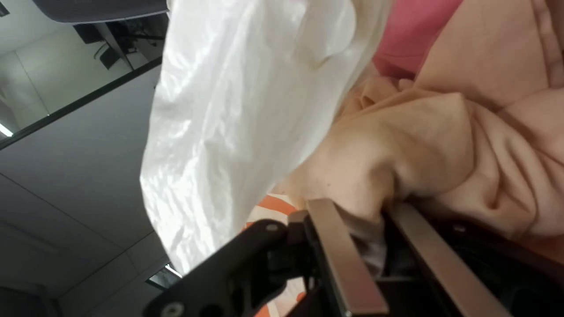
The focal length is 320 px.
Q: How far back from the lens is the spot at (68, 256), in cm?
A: 456.6 centimetres
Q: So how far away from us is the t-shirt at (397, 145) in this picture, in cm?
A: 11.8 centimetres
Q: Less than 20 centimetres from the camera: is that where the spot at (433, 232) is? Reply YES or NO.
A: YES
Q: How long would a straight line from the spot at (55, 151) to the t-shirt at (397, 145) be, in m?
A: 4.104 metres
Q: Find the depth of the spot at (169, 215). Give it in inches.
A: 6.3 inches
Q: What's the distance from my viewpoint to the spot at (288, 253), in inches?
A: 3.7 inches
